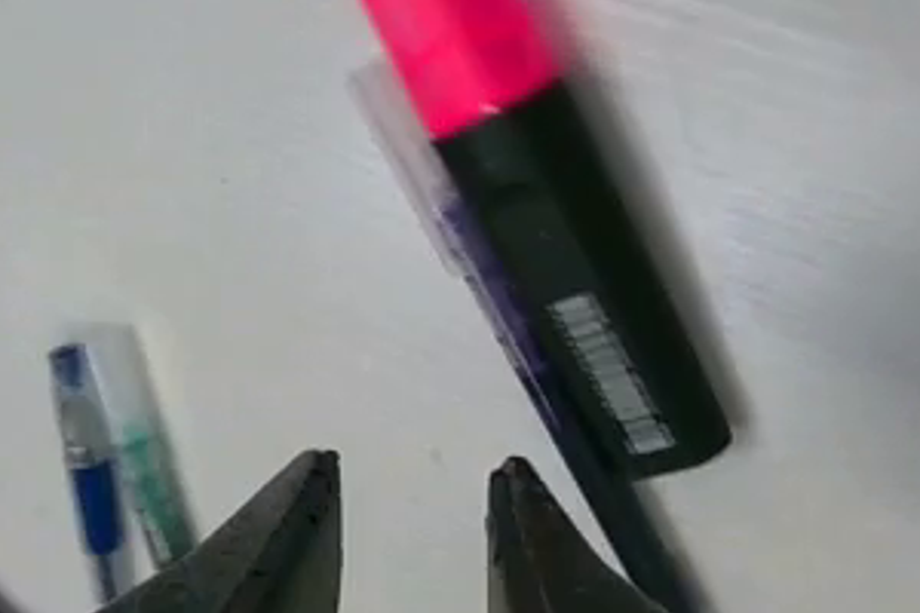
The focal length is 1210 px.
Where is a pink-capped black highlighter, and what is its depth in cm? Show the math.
Location: (479, 72)
Opposite edges: (483, 235), (608, 170)
Size in pixels = sqrt((608 - 483)^2 + (235 - 170)^2) = 141 px
Physical size: about 2.5 cm
Depth = focal length * physical size / size in pixels = 1210 * 2.5 / 141 = 21.5 cm
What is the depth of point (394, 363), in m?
0.256
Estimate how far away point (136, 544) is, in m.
0.335
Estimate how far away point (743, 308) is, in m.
0.208
